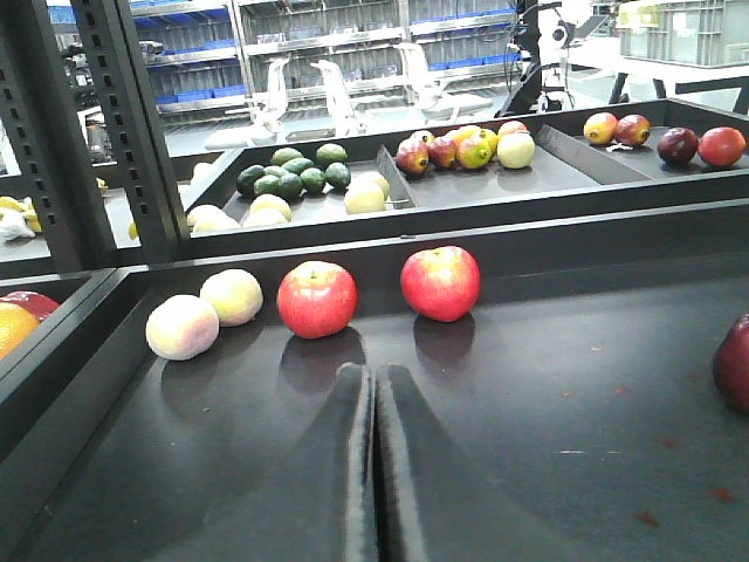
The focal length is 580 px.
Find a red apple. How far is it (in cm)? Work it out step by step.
Pixel: (440, 278)
Edge pixels: (400, 283), (479, 283)
Apparent span = 479 − 400 = 79 px
Actual span ≈ 9.6 cm
Distance = focal length × actual span / apparent span = 580 × 9.6 / 79 = 70.5 cm
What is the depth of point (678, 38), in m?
2.140
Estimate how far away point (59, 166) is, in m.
0.821
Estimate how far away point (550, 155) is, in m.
1.416
